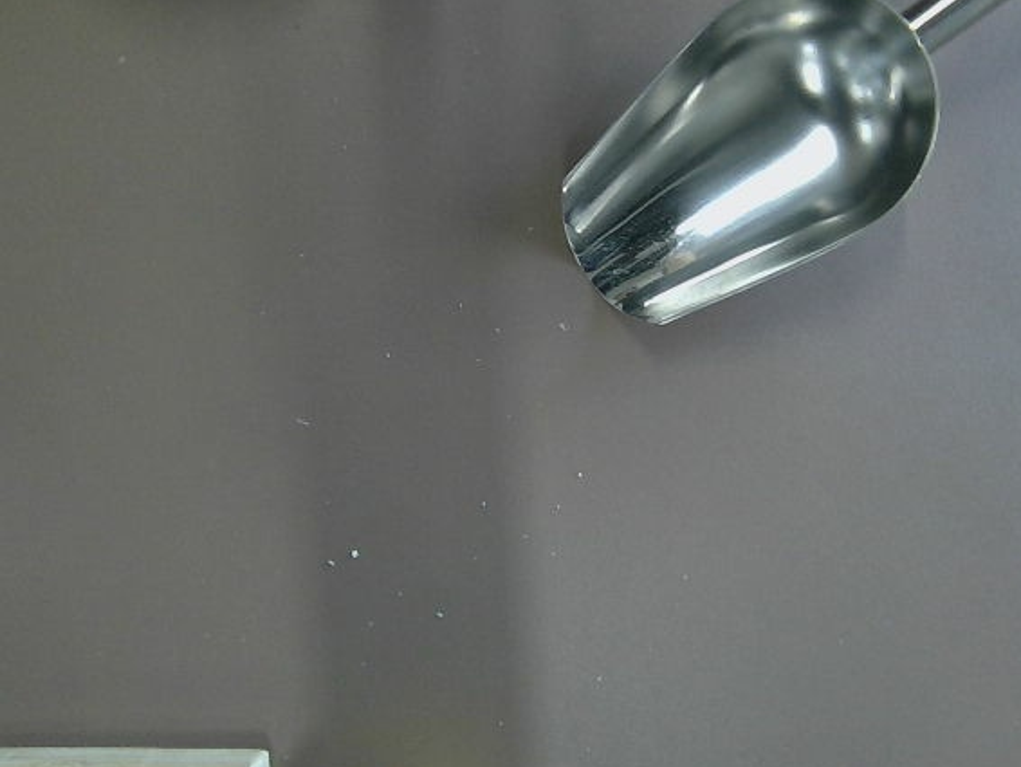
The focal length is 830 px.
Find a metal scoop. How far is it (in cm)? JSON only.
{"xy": [787, 127], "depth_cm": 31.4}
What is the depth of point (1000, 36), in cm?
33.9
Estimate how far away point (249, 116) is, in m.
0.356
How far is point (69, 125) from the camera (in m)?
0.359
